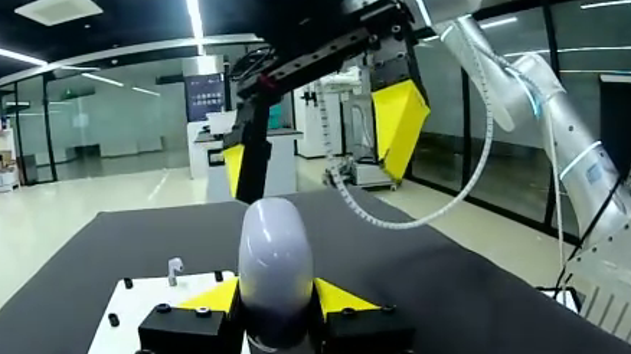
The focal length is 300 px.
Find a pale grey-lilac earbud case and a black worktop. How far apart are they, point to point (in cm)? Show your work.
Pale grey-lilac earbud case: at (273, 246), depth: about 9.2 cm
Black worktop: at (470, 312), depth: about 24.4 cm
Offset in the image plane: about 23.1 cm
Depth offset = 24.4 - 9.2 = 15.2 cm
Total distance = sqrt(offset in the image plane^2 + depth offset^2) = sqrt(23.1^2 + 15.2^2) = 27.7 cm
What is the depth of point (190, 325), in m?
0.076
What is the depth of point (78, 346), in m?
0.214
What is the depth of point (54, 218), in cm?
252.3
